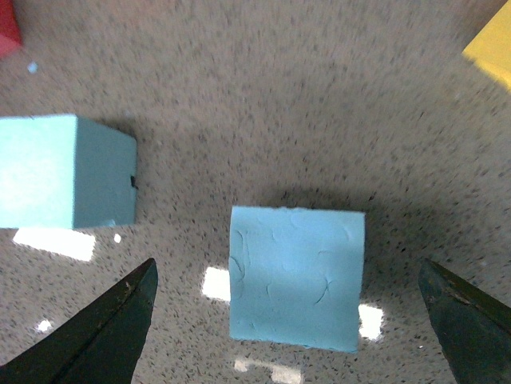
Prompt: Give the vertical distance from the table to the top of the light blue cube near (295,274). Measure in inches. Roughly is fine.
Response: ~2 inches.

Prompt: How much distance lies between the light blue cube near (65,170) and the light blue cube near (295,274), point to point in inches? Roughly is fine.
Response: ~5 inches.

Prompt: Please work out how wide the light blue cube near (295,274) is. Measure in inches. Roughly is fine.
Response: ~2 inches.

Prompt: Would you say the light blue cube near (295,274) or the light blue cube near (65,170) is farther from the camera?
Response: The light blue cube near (65,170).

